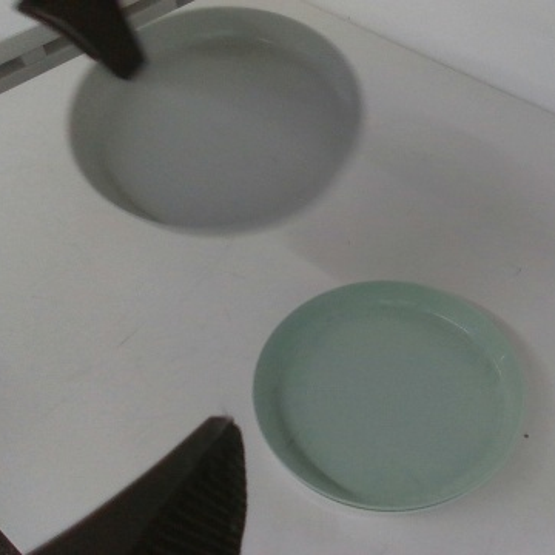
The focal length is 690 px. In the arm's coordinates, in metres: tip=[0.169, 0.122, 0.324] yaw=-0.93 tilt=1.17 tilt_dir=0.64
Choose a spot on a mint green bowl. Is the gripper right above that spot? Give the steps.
Mint green bowl: pixel (389, 392)
Spot straight below the gripper: below the picture
Gap right in the picture: about -0.002 m
Gap up in the picture: about 0.238 m
Picture right, in the arm's axes = (cos(yaw), sin(yaw)) = (cos(-0.93), sin(-0.93)) = (0.598, -0.802)
Picture up, in the arm's axes = (-sin(yaw), cos(yaw)) = (0.802, 0.598)
Move = gap right * picture right + gap up * picture up = -0.002 * (0.598, -0.802) + 0.238 * (0.802, 0.598) = (0.190, 0.144) m
Target = tip + move = (0.169, 0.122) + (0.190, 0.144) = (0.359, 0.266) m
Length of the move = sqrt(0.190^2 + 0.144^2) = 0.238 m
Lined up (within 0.02 m)? 0.238 >= 0.02, so no
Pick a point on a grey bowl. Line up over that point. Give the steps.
Grey bowl: pixel (210, 131)
Spot straight below the gripper: below the picture
Gap right in the picture: about -0.115 m
Gap up in the picture: about 0.325 m
Picture right, in the arm's axes = (cos(yaw), sin(yaw)) = (cos(-0.93), sin(-0.93)) = (0.598, -0.802)
Picture up, in the arm's axes = (-sin(yaw), cos(yaw)) = (0.802, 0.598)
Move = gap right * picture right + gap up * picture up = -0.115 * (0.598, -0.802) + 0.325 * (0.802, 0.598) = (0.192, 0.287) m
Target = tip + move = (0.169, 0.122) + (0.192, 0.287) = (0.361, 0.409) m
Length of the move = sqrt(0.192^2 + 0.287^2) = 0.345 m
Lined up before the move (within 0.02 m)? 0.345 >= 0.02, so no
